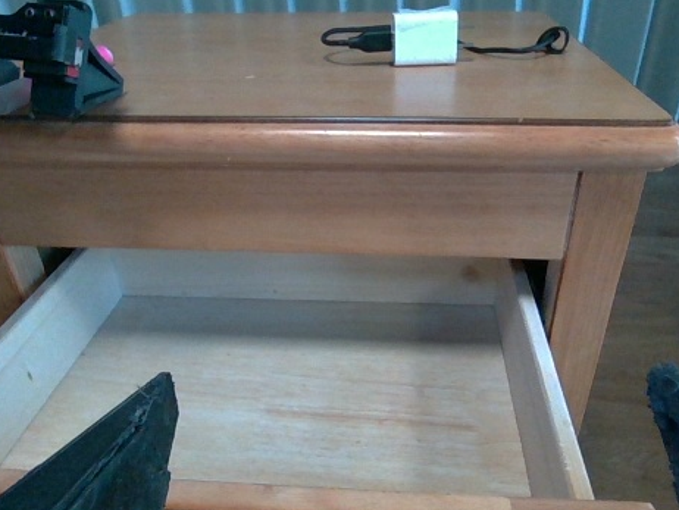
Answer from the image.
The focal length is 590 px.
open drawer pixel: (534, 354)
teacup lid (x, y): not in this picture
